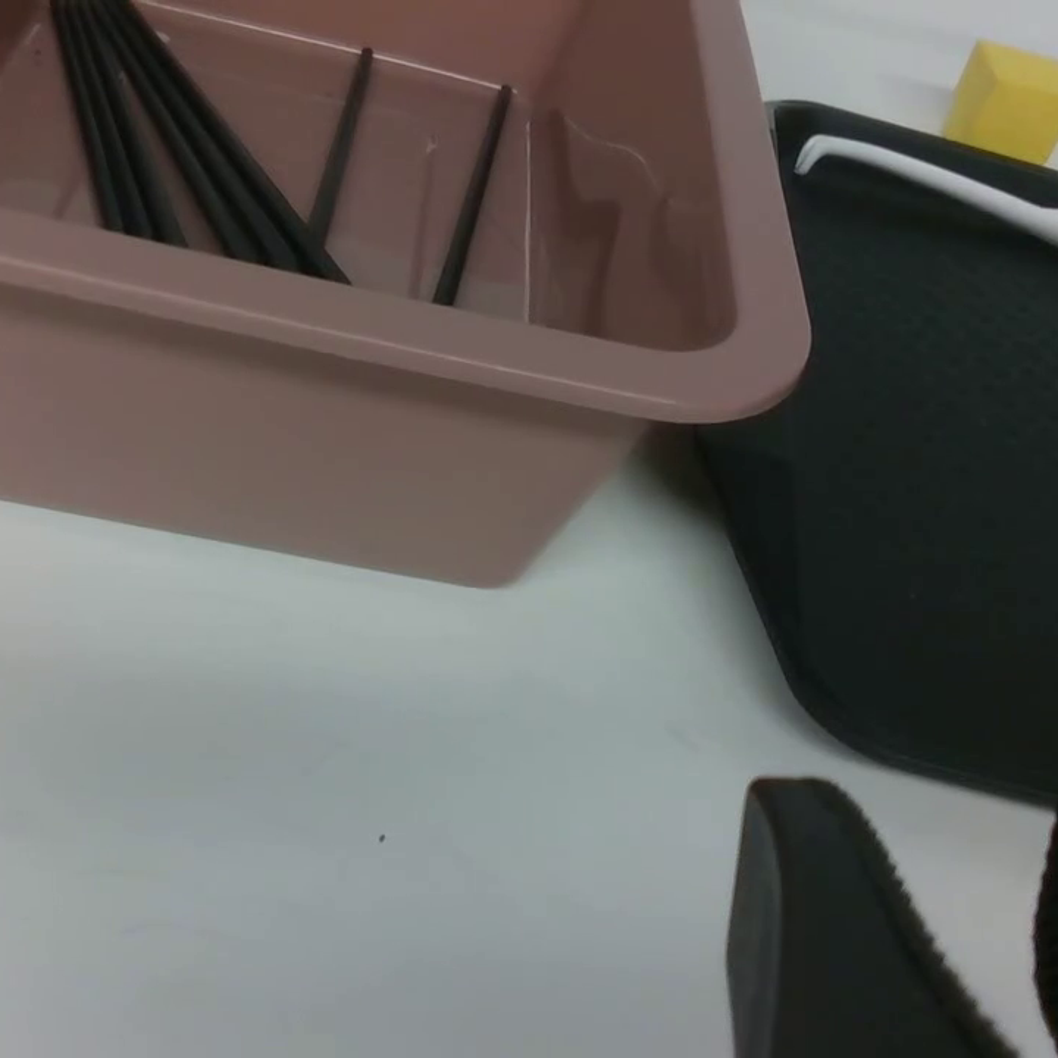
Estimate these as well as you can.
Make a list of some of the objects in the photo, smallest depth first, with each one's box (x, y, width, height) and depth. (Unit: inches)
1. black chopstick: [76, 9, 112, 238], 13.9 in
2. black chopstick: [91, 32, 173, 231], 14.1 in
3. black chopstick: [107, 0, 241, 284], 14.1 in
4. black chopstick: [433, 85, 80, 221], 14.4 in
5. black chopstick: [88, 0, 213, 272], 14.6 in
6. black chopstick: [50, 0, 84, 234], 14.6 in
7. black chopstick: [309, 47, 64, 197], 15.1 in

